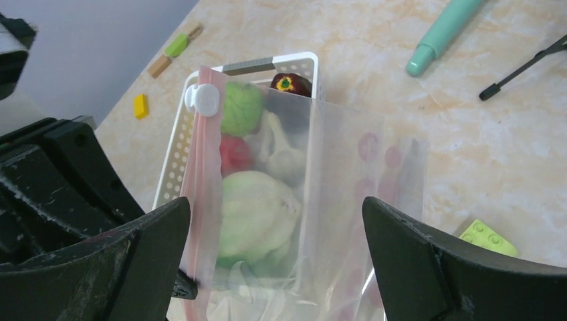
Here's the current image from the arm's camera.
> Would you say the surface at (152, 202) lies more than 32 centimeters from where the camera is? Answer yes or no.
yes
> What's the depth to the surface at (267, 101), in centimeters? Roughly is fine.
That's 37 centimeters.
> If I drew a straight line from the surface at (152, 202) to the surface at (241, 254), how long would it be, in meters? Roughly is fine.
About 0.27 meters, straight-line.
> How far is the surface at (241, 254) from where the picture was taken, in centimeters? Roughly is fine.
Somewhere near 29 centimeters.
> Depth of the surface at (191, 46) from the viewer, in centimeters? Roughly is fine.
Estimated at 60 centimeters.
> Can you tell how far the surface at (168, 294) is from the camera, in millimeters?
Roughly 119 millimeters.
